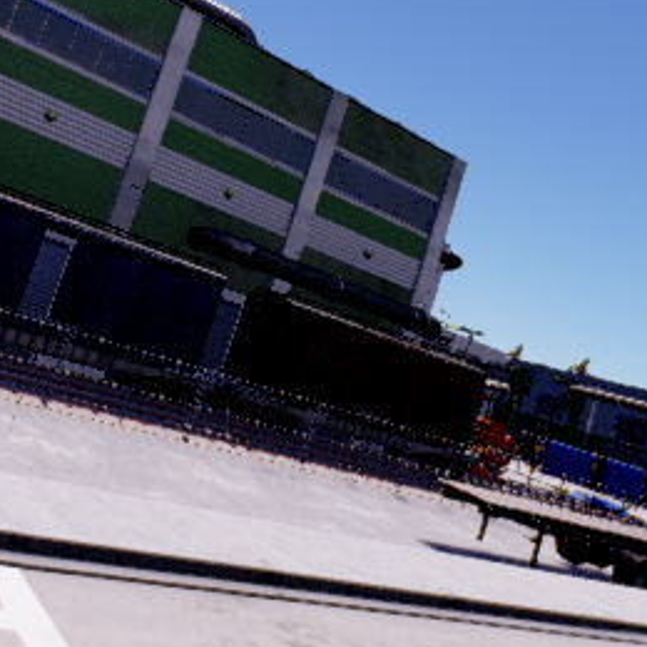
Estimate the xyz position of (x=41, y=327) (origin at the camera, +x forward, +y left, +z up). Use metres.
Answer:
(23.92, 8.76, -0.04)

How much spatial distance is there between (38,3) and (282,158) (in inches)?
470

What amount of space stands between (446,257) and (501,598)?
153 ft

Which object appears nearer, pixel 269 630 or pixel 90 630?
pixel 90 630

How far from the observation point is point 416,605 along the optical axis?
14.1 metres

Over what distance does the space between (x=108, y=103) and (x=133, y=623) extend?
78.8 feet

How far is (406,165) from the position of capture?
38371 millimetres

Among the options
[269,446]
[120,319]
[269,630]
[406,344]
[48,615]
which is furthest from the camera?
[406,344]

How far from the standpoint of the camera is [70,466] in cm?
1650

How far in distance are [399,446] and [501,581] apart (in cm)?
1606

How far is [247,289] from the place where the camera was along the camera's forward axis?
34103 millimetres

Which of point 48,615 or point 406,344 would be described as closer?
point 48,615

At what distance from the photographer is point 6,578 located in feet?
29.9

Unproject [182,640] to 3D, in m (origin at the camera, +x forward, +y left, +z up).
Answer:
(9.22, 1.62, -3.50)

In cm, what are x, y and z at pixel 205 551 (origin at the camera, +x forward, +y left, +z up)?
(1205, 180, -330)

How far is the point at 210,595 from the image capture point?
435 inches

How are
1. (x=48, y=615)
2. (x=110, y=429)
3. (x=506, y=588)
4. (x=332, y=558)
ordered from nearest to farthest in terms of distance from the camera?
1. (x=48, y=615)
2. (x=332, y=558)
3. (x=506, y=588)
4. (x=110, y=429)

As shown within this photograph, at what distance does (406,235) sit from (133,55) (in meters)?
16.0

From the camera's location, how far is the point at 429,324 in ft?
126

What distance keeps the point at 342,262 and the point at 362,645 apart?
87.4 feet

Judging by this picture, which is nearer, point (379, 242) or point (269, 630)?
point (269, 630)

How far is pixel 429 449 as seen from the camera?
114ft

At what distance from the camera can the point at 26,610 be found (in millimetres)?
8463
